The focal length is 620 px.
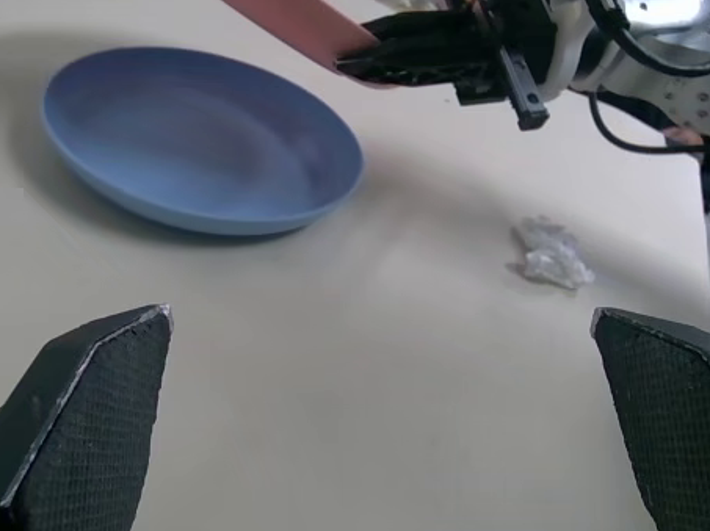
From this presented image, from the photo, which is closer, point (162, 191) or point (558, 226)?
point (162, 191)

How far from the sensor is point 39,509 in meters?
0.059

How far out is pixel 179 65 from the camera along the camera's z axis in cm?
43.2

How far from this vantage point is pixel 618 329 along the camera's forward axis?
9.8 centimetres

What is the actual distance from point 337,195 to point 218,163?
0.246 ft

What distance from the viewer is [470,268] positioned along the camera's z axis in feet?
1.247

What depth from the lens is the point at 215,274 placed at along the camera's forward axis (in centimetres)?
30.6

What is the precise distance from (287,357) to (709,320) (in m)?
0.295

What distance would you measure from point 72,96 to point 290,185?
13.8 cm

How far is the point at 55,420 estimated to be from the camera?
0.063 m

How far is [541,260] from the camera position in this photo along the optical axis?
0.400m

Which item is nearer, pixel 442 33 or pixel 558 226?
pixel 442 33

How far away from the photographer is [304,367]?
11.04 inches

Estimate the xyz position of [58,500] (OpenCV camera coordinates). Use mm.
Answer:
(-31, 24, 62)

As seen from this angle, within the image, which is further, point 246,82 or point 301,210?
point 246,82

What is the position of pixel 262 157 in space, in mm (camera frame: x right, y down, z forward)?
(-59, -69, 395)
